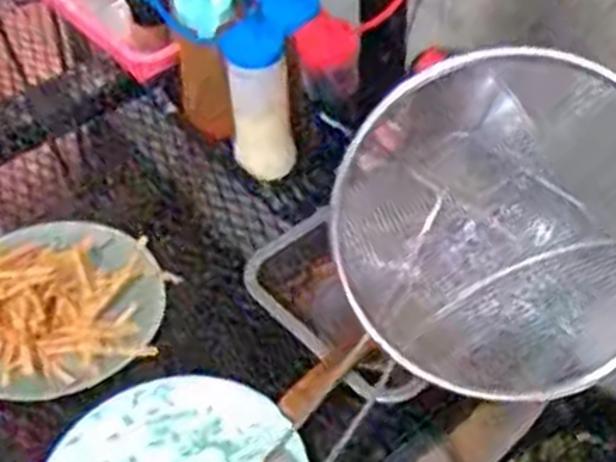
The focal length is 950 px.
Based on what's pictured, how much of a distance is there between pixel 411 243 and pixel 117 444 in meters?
0.413

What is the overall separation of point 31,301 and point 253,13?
0.366m

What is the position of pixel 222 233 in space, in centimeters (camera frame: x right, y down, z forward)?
(-9.5, 0.2, 108.4)

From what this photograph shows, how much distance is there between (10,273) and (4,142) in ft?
0.847

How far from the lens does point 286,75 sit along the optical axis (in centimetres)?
101.6

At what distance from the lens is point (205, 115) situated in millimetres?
1116

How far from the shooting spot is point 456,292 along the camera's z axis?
54.3 centimetres

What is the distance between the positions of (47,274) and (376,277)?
50.8cm

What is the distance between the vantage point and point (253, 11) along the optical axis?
3.316 feet

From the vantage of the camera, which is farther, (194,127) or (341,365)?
(194,127)

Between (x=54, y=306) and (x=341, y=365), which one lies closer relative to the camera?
(x=341, y=365)

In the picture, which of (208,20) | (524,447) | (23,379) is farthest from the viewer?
(208,20)

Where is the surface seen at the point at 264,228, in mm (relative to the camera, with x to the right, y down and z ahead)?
(-47, -4, 1072)

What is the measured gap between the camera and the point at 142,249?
98.8 cm

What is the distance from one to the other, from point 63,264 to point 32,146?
0.775 feet

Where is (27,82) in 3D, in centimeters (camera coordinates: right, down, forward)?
(-34.4, -18.5, 120.3)

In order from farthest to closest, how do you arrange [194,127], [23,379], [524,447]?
1. [194,127]
2. [23,379]
3. [524,447]

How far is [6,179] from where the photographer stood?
3.651ft

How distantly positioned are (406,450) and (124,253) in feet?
1.150

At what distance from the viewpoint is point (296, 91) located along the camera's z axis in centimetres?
103.2

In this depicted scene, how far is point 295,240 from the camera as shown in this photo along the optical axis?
2.979 feet

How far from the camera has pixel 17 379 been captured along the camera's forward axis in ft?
2.865
